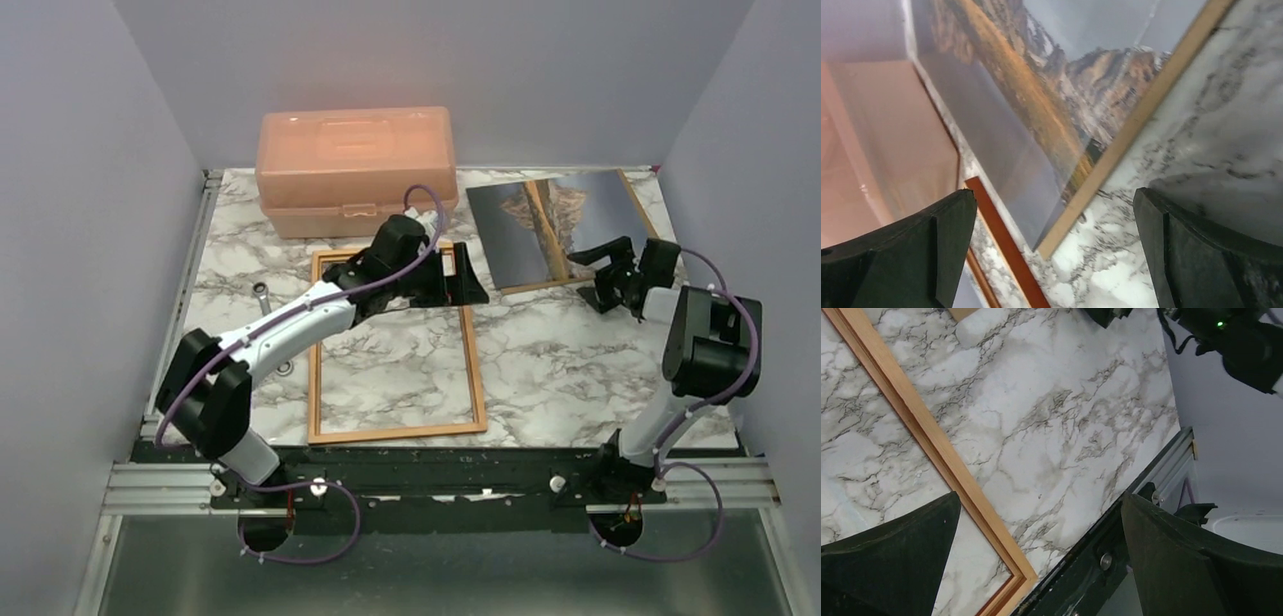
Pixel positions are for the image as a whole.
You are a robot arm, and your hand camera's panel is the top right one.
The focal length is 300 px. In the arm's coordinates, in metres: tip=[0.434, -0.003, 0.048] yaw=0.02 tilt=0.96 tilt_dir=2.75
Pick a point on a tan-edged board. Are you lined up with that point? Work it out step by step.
Tan-edged board: pixel (1165, 77)
Spot straight below the gripper: (1105, 171)
Offset right in the image ≈ 0.029 m
Offset up in the image ≈ 0.059 m
Image right, in the arm's axes = (cos(yaw), sin(yaw)) = (cos(0.02), sin(0.02)) = (1.000, 0.020)
Image up, in the arm's axes = (-sin(yaw), cos(yaw)) = (-0.020, 1.000)
Move = offset right × image right + offset up × image up = 0.029 × (1.000, 0.020) + 0.059 × (-0.020, 1.000) = (0.028, 0.060) m
Target = tip + move = (0.434, -0.003) + (0.028, 0.060) = (0.462, 0.057) m
Distance to move = √(0.028² + 0.060²) = 0.066 m
Lined up (within 0.02 m)? 0.066 ≥ 0.02, so no
